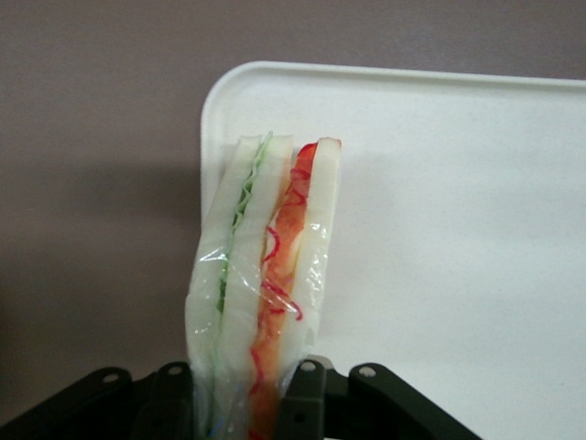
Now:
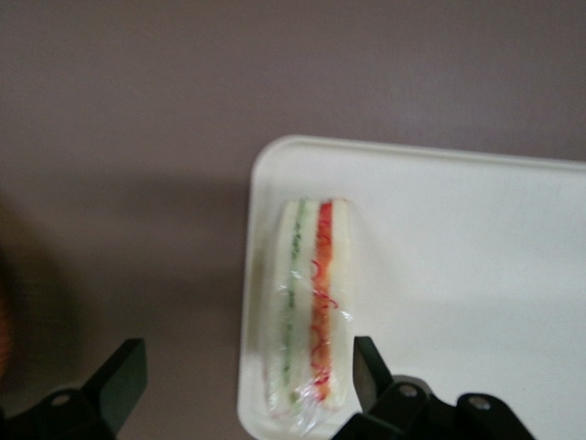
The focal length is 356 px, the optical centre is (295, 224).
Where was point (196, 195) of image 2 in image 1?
[127, 153]
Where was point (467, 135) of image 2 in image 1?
[493, 52]
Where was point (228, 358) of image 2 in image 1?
hidden
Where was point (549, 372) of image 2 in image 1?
out of view
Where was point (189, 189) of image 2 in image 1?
[116, 145]
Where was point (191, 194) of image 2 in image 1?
[120, 152]
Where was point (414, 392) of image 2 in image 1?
on the gripper
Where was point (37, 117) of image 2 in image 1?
out of view
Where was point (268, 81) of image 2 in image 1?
out of view
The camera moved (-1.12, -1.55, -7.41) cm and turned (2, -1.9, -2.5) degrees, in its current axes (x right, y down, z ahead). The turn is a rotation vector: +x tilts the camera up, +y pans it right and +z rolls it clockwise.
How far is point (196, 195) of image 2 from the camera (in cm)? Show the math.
In image 1: (127, 153)
Lens distortion: small
Corrected for the turn = (127, 153) rotated by (-2, 1.9, 2.5) degrees = (145, 160)
Disparity in x = 145 - 196 = -51 px
Pixels from centre = 145 - 295 = -150 px
Depth = (focal length * move right - pixels from centre * move ahead) / disparity = (356 * (-1.12) - (-150) * (-7.41)) / (-51) = (-398.72 - 1111.5) / (-51) = -1510.22 / (-51) = 29.6 cm
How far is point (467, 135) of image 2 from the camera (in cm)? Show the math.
In image 1: (493, 52)
Lens distortion: small
Corrected for the turn = (493, 52) rotated by (-2, 1.9, 2.5) degrees = (513, 73)
Disparity in y = 73 - 135 = -62 px
Pixels from centre = 73 - 224 = -151 px
Depth = (focal length * move down - pixels from centre * move ahead) / disparity = (356 * (-1.55) - (-151) * (-7.41)) / (-62) = (-551.8 - 1118.91) / (-62) = -1670.71 / (-62) = 26.9 cm
